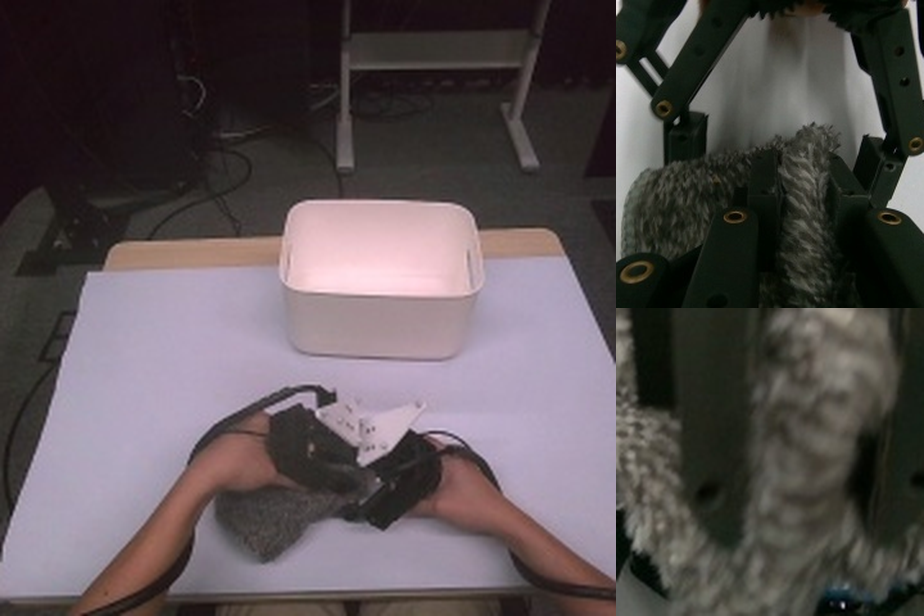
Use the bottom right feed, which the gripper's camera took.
Going by depth from the camera, is the spot at pixel (908,554) the nearer one relative to the cloth at (778,424)?
A: No B: Yes
Answer:
A: No
Does the spot at pixel (754,605) sit beyond the 20 millimeters mark from the camera?
A: No B: Yes
Answer:
B: Yes
What is the distance between the camera and the spot at pixel (672,431)?
A: 6 millimeters B: 13 millimeters C: 28 millimeters D: 60 millimeters
Answer:
D: 60 millimeters
What is the direct line distance between the spot at pixel (682,566) and the cloth at (778,424)?
A: 12 millimeters B: 22 millimeters
Answer:
B: 22 millimeters
How far does the spot at pixel (809,561) lie from the point of view of this shot?
A: 100 millimeters B: 178 millimeters C: 56 millimeters D: 316 millimeters
Answer:
C: 56 millimeters
Quick check: how far is the spot at pixel (660,333) from the spot at pixel (672,431)?
Answer:
12 millimeters.
